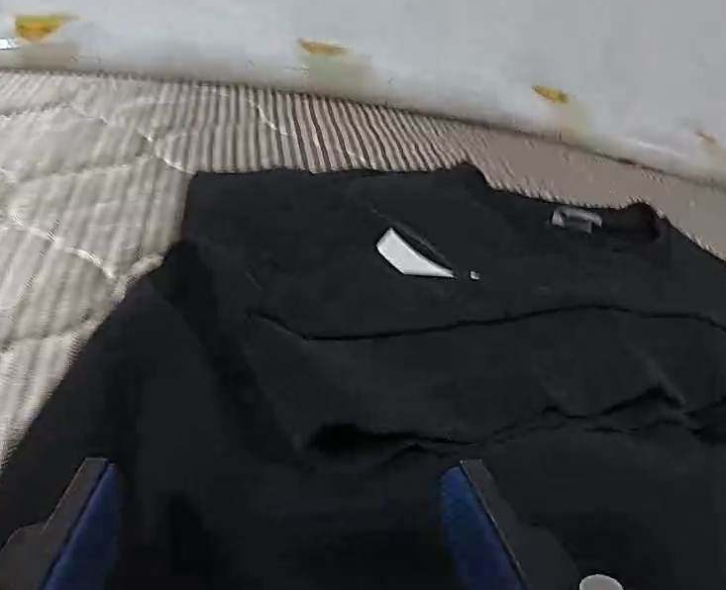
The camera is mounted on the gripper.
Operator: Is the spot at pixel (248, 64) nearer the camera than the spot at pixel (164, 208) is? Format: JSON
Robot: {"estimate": false}
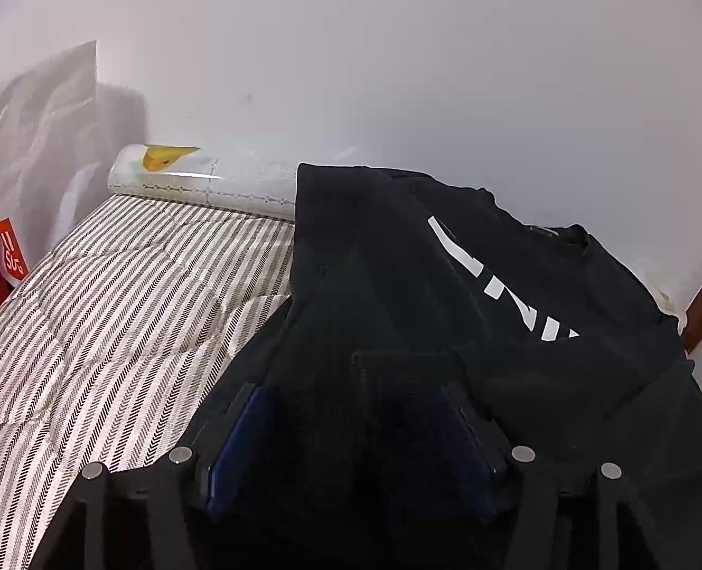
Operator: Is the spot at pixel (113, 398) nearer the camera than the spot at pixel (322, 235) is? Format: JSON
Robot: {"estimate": true}
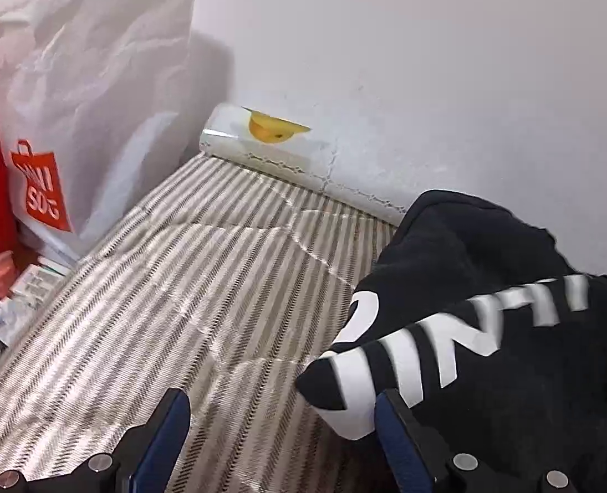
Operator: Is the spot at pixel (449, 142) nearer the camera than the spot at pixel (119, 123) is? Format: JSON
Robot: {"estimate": false}
